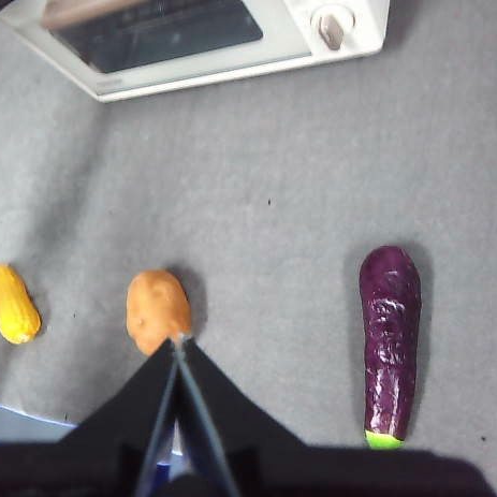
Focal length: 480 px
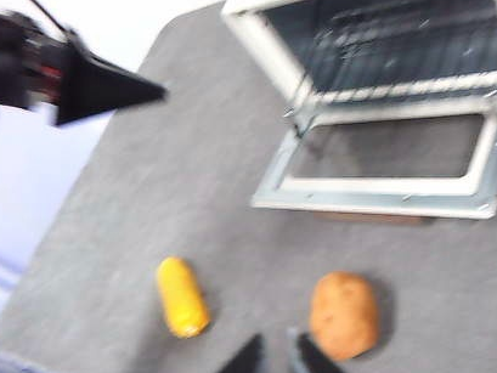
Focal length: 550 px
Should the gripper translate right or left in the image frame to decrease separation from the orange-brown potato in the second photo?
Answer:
right
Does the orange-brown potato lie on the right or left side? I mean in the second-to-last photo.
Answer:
left
